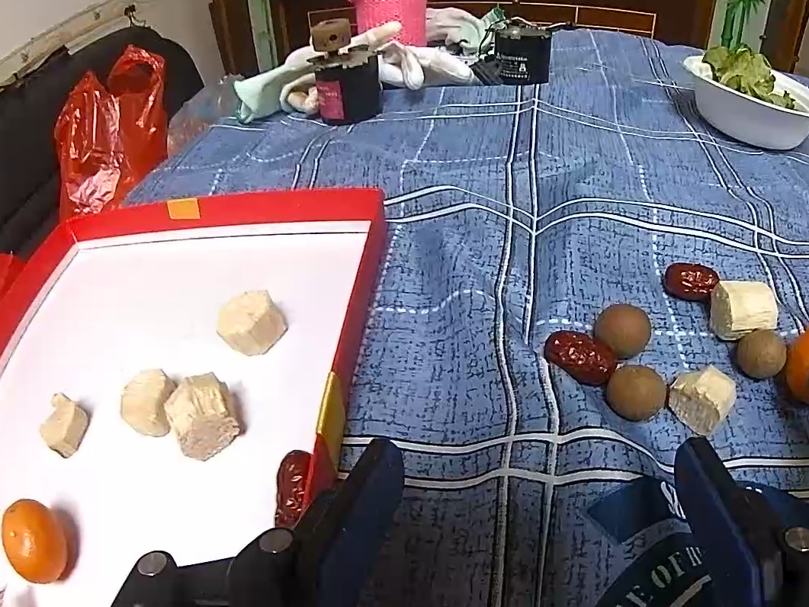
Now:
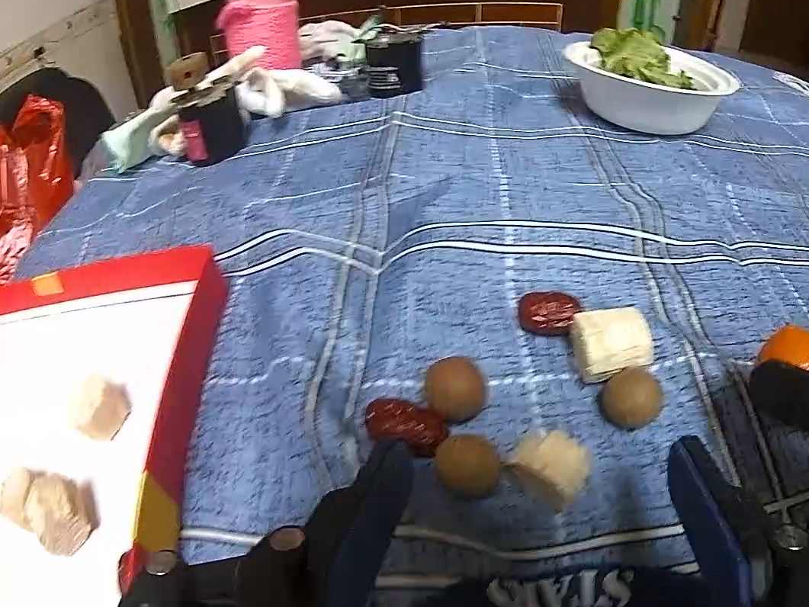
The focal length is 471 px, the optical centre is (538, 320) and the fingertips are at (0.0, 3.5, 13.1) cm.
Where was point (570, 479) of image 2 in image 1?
[724, 404]
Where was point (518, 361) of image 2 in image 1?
[665, 317]
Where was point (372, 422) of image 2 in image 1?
[554, 350]
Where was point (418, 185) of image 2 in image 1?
[565, 165]
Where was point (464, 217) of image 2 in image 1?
[613, 196]
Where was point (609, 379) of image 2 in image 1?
[742, 337]
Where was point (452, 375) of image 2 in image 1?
[625, 317]
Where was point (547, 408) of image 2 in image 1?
[691, 357]
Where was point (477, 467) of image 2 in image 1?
[648, 391]
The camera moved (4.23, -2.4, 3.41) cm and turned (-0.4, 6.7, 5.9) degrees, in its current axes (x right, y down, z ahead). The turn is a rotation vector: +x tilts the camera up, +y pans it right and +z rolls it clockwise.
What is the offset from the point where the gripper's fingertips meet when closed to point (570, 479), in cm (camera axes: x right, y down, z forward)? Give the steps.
Match in image 1: (724, 404)
Lens distortion: too large to triangulate
Estimated depth ≈ 13.5 cm
Right of the camera ≈ 1.0 cm
Down from the camera ≈ 4.8 cm
From the fingertips = (right, down, depth) - fingertips = (1.0, 4.8, 13.5) - (0.0, 3.5, 13.1) = (1.0, 1.3, 0.4) cm
Between the fingers? maybe
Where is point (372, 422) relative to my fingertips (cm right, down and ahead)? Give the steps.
Match in image 1: (554, 350)
Lens distortion: too large to triangulate
Estimated depth ≈ 14.9 cm
Right of the camera ≈ -5.6 cm
Down from the camera ≈ 3.5 cm
From the fingertips = (right, down, depth) - fingertips = (-5.6, 3.5, 14.9) - (0.0, 3.5, 13.1) = (-5.6, 0.0, 1.8) cm
Between the fingers? no
